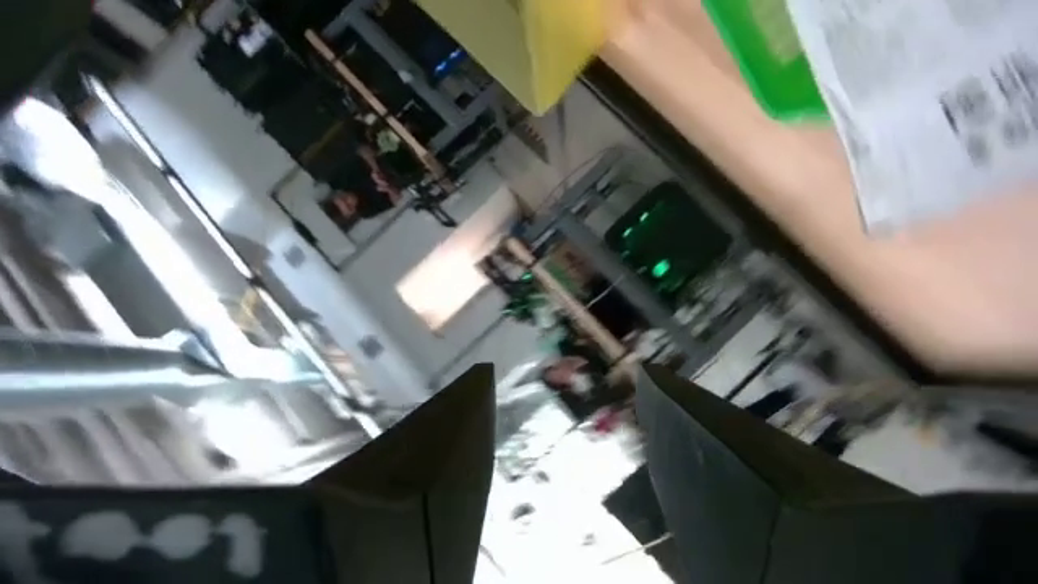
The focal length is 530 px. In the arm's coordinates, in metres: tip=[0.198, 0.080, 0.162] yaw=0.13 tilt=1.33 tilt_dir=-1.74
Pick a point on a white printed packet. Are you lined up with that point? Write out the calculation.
White printed packet: at (933, 90)
Going straight down, the gripper lands at: (992, 27)
Offset right in the picture ≈ 0.004 m
Offset up in the picture ≈ -0.016 m
Picture right, in the arm's axes = (cos(yaw), sin(yaw)) = (cos(0.13), sin(0.13)) = (0.992, 0.130)
Picture up, in the arm's axes = (-sin(yaw), cos(yaw)) = (-0.130, 0.992)
Move = offset right · picture right + offset up · picture up = 0.004 · (0.992, 0.130) + (-0.016) · (-0.130, 0.992) = (0.006, -0.015) m
Goal = tip + move = (0.198, 0.080) + (0.006, -0.015) = (0.204, 0.065) m
Length of the move = √(0.006² + (-0.015)²) = 0.016 m
Lined up (within 0.02 m)? 0.016 < 0.02, so yes
